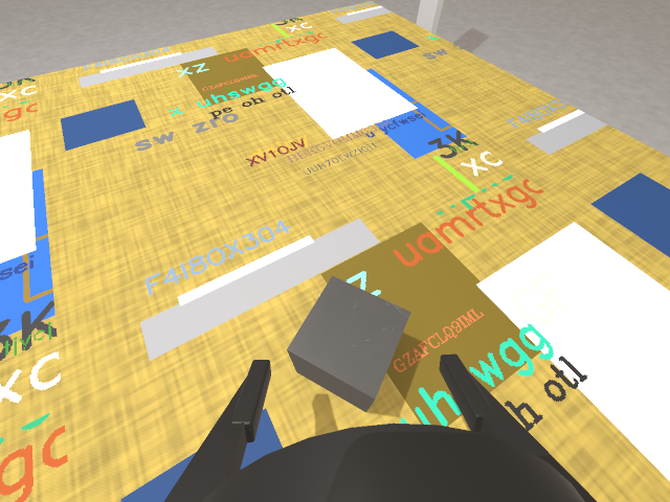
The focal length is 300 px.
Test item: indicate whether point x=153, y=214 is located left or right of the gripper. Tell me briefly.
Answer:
From what I can see, left.
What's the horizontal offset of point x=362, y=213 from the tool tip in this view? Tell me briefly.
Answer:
Around 1.8 cm right.
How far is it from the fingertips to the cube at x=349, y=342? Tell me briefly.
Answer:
That's about 1.8 cm.
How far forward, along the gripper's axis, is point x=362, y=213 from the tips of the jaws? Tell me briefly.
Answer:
Around 14.2 cm forward.
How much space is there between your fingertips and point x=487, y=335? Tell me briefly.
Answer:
approx 11.1 cm
